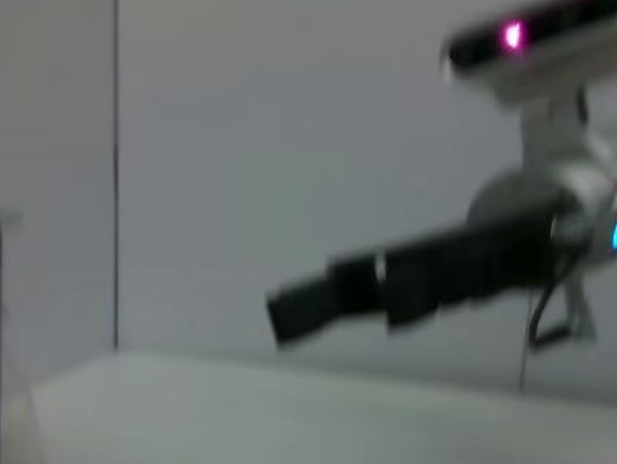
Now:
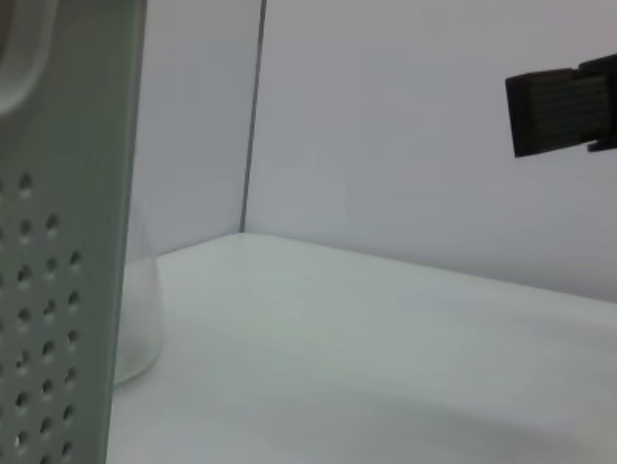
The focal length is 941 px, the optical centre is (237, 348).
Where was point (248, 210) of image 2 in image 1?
[120, 327]
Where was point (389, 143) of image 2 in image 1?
[234, 264]
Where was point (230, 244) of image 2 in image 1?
[104, 362]
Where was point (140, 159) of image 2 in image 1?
[15, 301]
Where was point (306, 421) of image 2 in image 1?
out of view
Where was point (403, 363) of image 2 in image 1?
[251, 460]
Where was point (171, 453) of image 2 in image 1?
out of view
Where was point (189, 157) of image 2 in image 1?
[60, 292]
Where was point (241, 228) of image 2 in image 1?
[114, 345]
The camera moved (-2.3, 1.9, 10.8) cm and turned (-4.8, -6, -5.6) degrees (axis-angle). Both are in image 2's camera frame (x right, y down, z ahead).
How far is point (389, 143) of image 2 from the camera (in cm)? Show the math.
Match in image 1: (234, 264)
Lens distortion: small
Corrected for the turn = (234, 264) rotated by (4.8, 6, 5.6) degrees = (346, 188)
Disparity in y = 188 - 143 = 45 px
Pixels from centre = 188 - 348 = -160 px
Depth = (focal length · move down - pixels from centre · move ahead) / disparity = (941 · 1.9 - (-160) · 10.8) / 45 = (1787.9 - (-1728)) / 45 = 3515.9 / 45 = 78.1 cm
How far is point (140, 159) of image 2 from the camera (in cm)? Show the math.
Match in image 1: (15, 301)
Lens distortion: small
Corrected for the turn = (15, 301) rotated by (4.8, 6, 5.6) degrees = (125, 207)
Disparity in y = 207 - 159 = 48 px
Pixels from centre = 207 - 348 = -141 px
Depth = (focal length · move down - pixels from centre · move ahead) / disparity = (941 · 1.9 - (-141) · 10.8) / 48 = (1787.9 - (-1522.8)) / 48 = 3310.7 / 48 = 69.0 cm
